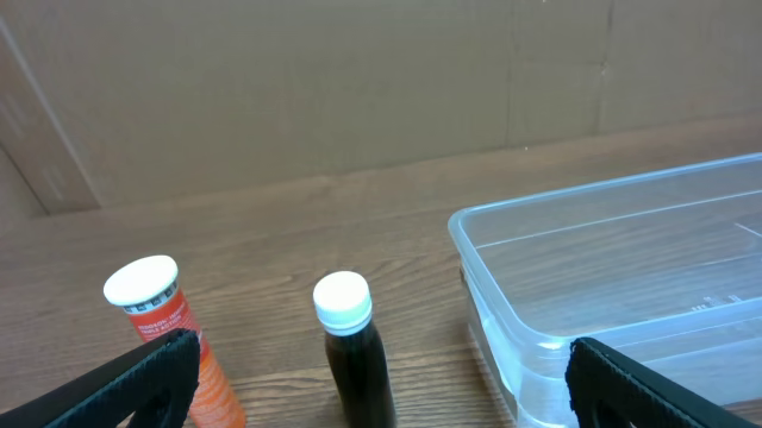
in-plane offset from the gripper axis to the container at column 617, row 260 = Right: 19.6 cm, down: 10.3 cm
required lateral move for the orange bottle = Left
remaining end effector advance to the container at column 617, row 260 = 20.1 cm
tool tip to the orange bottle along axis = 7.8 cm
